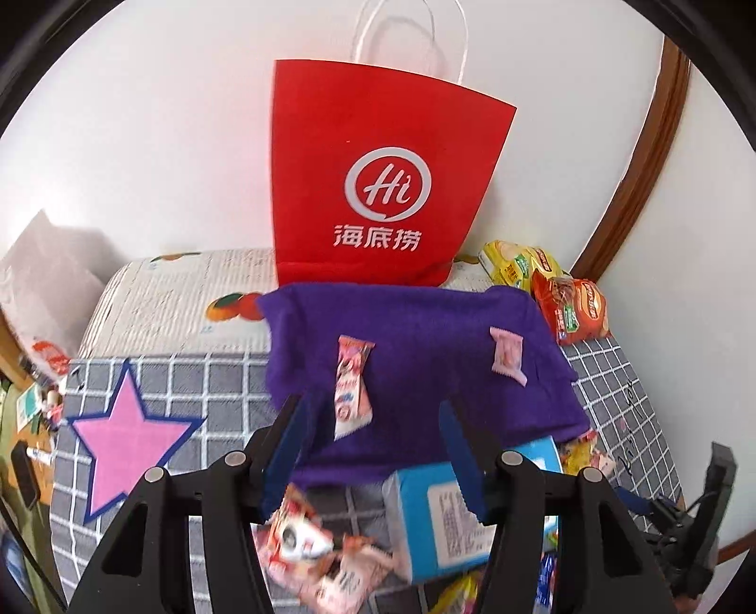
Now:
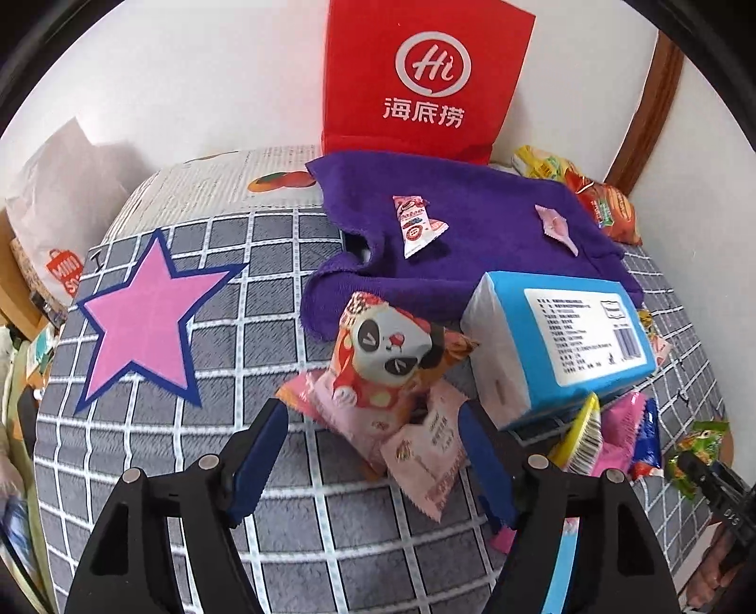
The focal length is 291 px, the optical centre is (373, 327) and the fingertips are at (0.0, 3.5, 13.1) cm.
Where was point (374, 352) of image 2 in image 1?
[293, 548]
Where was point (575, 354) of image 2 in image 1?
[465, 540]
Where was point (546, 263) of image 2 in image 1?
[488, 403]
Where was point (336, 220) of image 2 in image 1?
[279, 383]
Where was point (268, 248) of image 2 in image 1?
[222, 404]
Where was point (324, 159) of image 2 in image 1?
[273, 296]
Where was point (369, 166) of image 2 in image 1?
[316, 307]
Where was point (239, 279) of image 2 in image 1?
[200, 435]
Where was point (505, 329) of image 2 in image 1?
[403, 528]
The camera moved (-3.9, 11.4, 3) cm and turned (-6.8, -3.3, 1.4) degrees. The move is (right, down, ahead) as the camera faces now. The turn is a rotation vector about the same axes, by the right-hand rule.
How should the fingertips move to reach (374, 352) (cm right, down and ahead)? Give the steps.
In image 1: (293, 548)
Lens distortion: too large to triangulate
Estimated depth ~ 12.7 cm
Right of the camera = (x - centre x) * depth / focal length = (374 - 373) * 12.7 / 291 = 0.0 cm
Down from the camera = (y - centre y) * depth / focal length = (352 - 327) * 12.7 / 291 = 1.1 cm
From the fingertips = (right, down, depth) - fingertips = (0.0, 1.1, 12.7) - (0.0, 3.5, 13.1) = (0.0, -2.4, -0.4) cm
Would closing now pinch that exact spot? no
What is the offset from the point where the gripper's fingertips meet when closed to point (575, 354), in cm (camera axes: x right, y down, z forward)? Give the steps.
In image 1: (465, 540)
Lens distortion: too large to triangulate
Estimated depth ~ 13.9 cm
Right of the camera ~ 11.8 cm
Down from the camera ~ 1.6 cm
From the fingertips = (right, down, depth) - fingertips = (11.8, 1.6, 13.9) - (0.0, 3.5, 13.1) = (11.8, -1.9, 0.8) cm
Would closing now pinch that exact spot? no
